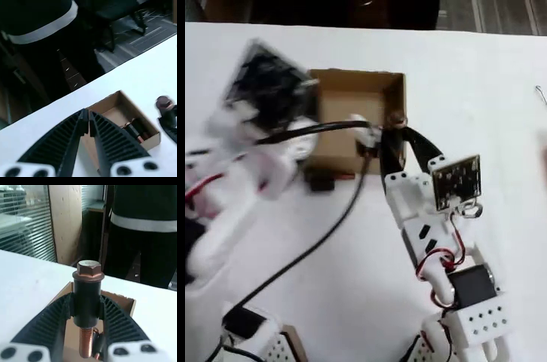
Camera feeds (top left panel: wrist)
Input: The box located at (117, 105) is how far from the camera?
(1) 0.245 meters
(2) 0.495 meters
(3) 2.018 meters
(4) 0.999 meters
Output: (2) 0.495 meters
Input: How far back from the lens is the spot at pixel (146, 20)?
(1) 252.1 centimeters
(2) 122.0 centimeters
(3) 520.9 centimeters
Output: (1) 252.1 centimeters
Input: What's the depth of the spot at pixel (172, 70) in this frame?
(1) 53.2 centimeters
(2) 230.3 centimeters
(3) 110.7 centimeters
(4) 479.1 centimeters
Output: (1) 53.2 centimeters
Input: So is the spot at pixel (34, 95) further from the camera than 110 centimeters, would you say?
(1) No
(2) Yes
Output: (2) Yes
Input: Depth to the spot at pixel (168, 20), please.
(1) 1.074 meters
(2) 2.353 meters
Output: (2) 2.353 meters
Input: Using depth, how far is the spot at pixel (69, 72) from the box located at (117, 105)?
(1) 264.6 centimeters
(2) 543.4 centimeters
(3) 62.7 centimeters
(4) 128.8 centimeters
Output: (4) 128.8 centimeters
